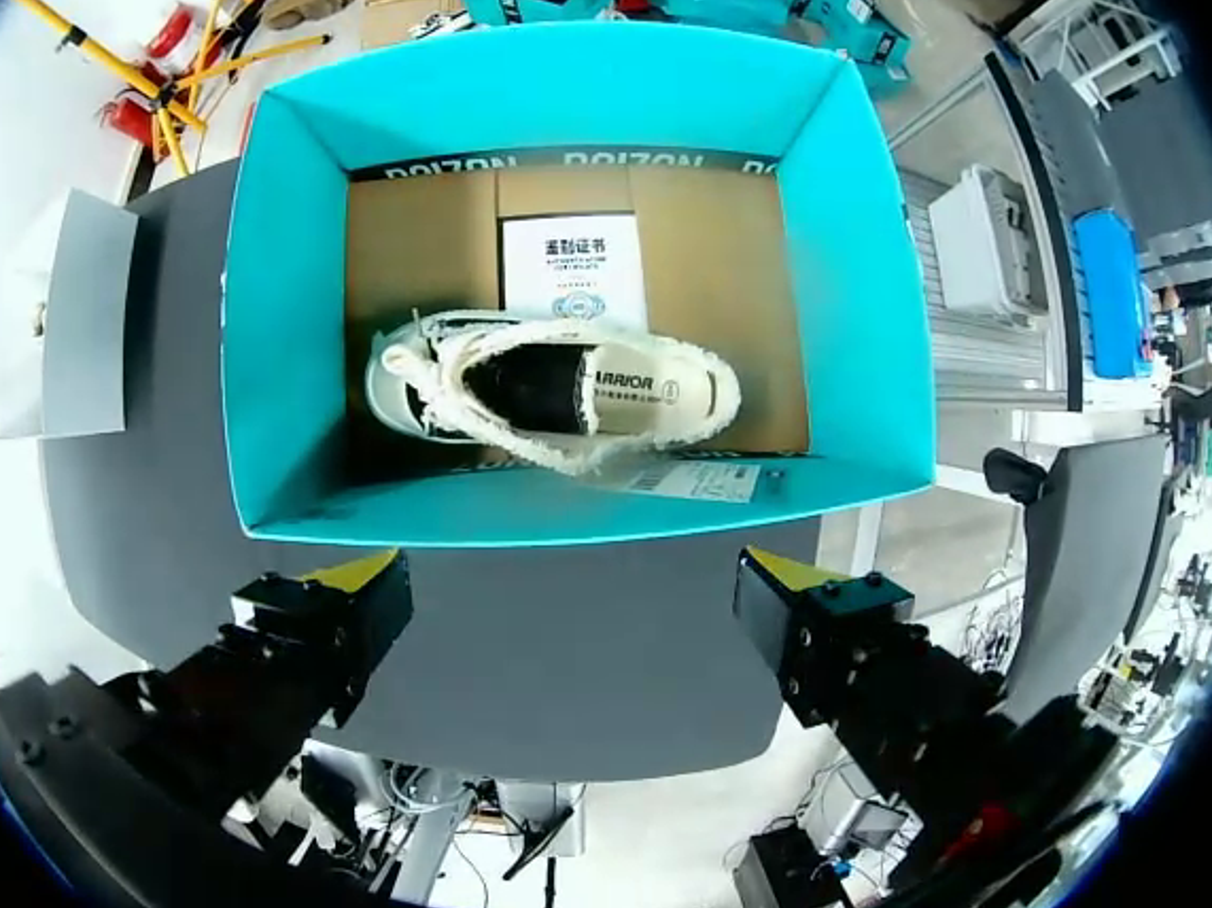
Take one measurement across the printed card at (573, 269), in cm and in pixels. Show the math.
Actual size: about 11.2 cm
Endpoints: (501, 269), (642, 269)
Size in the image = 642 - 501 = 141 px
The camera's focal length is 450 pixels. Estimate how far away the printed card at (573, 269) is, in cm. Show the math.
Depth = focal length * actual size / size in the image = 450 * 11.2 / 141 = 35.7 cm
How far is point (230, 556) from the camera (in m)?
0.346
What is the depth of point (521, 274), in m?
0.345
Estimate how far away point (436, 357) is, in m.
0.284
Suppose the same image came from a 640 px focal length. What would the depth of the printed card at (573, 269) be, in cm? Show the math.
Depth = focal length * actual size / size in the image = 640 * 11.2 / 141 = 50.8 cm
